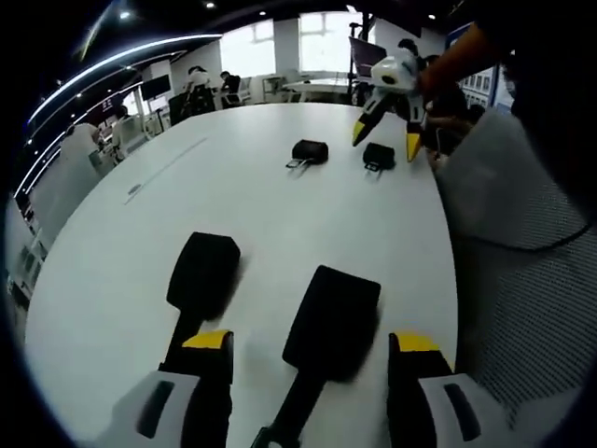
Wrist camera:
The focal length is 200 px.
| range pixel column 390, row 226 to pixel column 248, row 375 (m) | 0.200 |
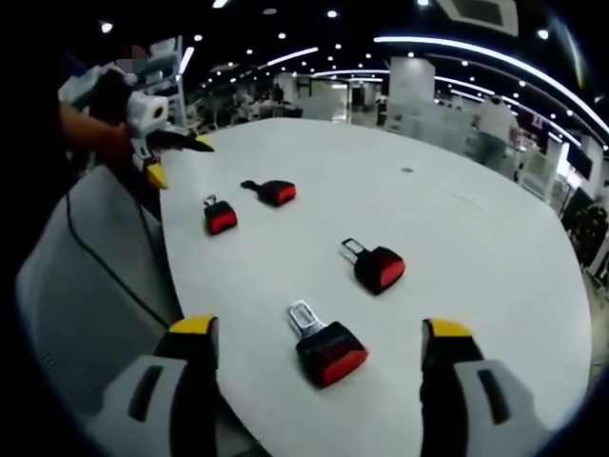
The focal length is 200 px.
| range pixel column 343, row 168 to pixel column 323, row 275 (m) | 0.378 |
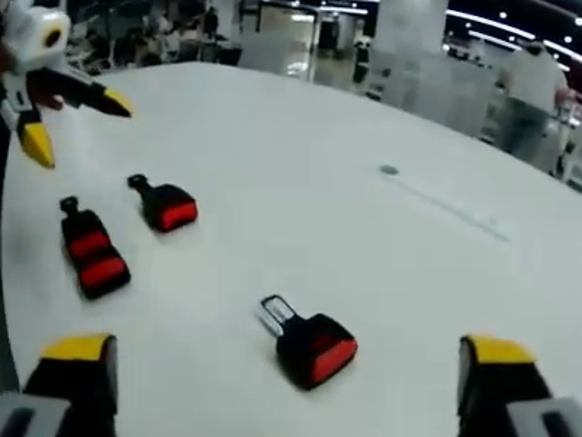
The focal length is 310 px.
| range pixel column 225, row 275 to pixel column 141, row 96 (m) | 0.856 |
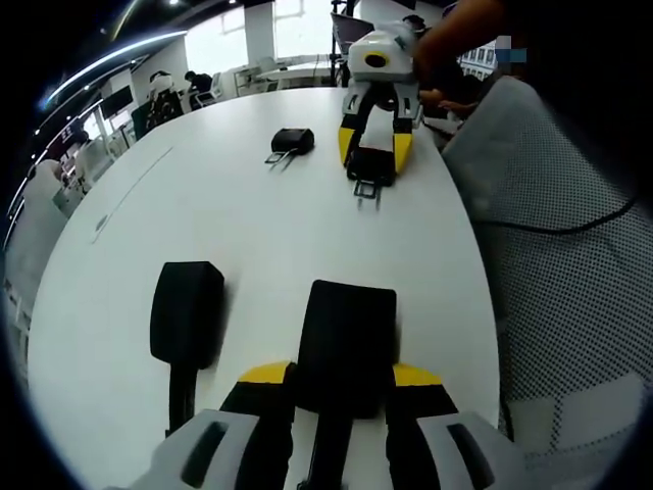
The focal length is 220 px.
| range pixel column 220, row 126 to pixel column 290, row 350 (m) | 0.491 |
